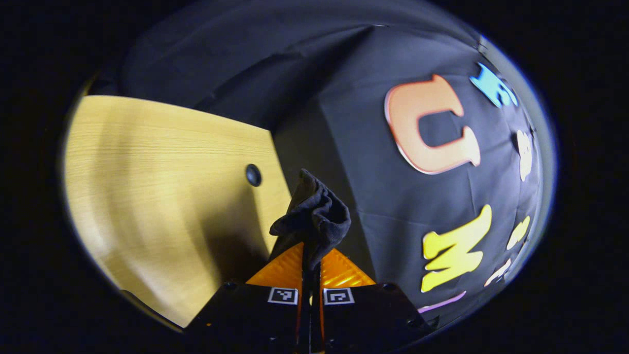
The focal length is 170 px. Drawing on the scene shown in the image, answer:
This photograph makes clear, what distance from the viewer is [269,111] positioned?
1.718ft

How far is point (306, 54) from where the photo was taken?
0.408m

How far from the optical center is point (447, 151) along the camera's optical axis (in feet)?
1.159

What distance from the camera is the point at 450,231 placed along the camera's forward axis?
35.7cm

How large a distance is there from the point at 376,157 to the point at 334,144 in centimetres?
11.5

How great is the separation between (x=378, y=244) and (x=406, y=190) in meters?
0.189

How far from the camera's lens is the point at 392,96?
0.373 metres

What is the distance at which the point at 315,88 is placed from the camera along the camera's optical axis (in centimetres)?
45.3

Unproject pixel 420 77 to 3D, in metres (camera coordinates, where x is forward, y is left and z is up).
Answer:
(0.342, -0.327, 0.351)

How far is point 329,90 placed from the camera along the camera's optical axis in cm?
42.1

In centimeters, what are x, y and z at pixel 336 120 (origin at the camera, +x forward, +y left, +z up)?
(41.7, -5.9, 17.4)

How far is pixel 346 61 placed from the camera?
1.317 feet

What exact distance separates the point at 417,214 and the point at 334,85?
488mm

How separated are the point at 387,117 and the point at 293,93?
0.314 meters

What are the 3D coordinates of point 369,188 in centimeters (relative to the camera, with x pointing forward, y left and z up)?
(40.9, -14.3, -3.2)

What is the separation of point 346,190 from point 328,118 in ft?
0.740

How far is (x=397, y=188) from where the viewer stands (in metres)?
0.394

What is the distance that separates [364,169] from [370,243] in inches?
9.45
